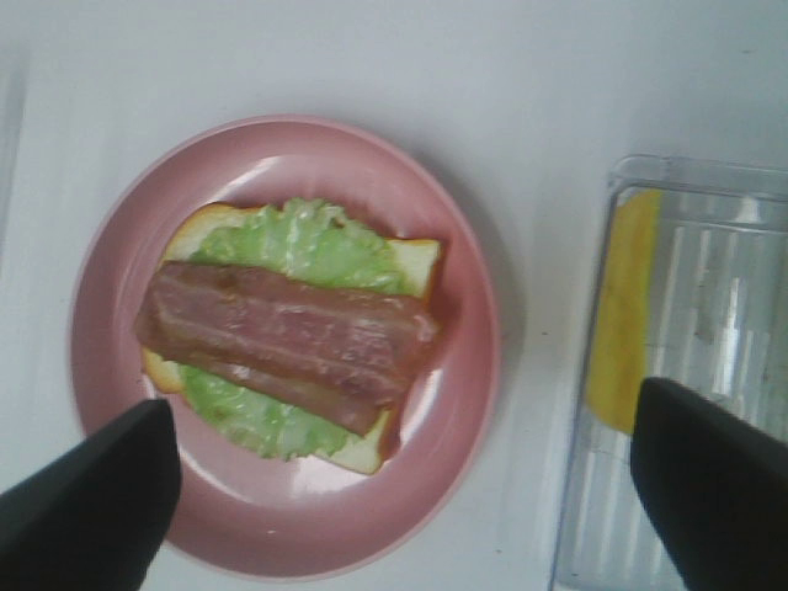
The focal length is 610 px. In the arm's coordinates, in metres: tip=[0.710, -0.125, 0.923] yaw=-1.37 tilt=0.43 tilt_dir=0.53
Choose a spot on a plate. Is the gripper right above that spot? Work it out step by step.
Plate: pixel (308, 517)
Where the gripper would land: (438, 353)
Offset right in the picture ≈ -0.062 m
Offset up in the picture ≈ -0.079 m
Picture right, in the arm's axes = (cos(yaw), sin(yaw)) = (cos(-1.37), sin(-1.37)) = (0.199, -0.980)
Picture up, in the arm's axes = (-sin(yaw), cos(yaw)) = (0.980, 0.199)
Move = offset right · picture right + offset up · picture up = -0.062 · (0.199, -0.980) + (-0.079) · (0.980, 0.199) = (-0.090, 0.045) m
Target = tip + move = (0.710, -0.125) + (-0.090, 0.045) = (0.620, -0.080) m
Length of the move = √((-0.090)² + 0.045²) = 0.101 m
Lined up (within 0.02 m)? 0.101 ≥ 0.02, so no
